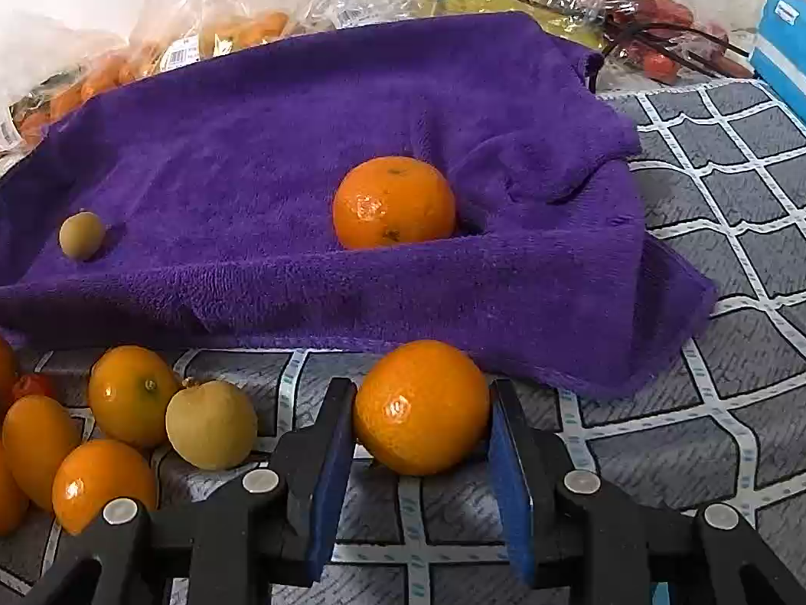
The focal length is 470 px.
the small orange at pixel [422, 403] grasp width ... 0.032 m.
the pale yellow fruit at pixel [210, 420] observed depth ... 0.118 m.
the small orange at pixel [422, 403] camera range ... 0.102 m.
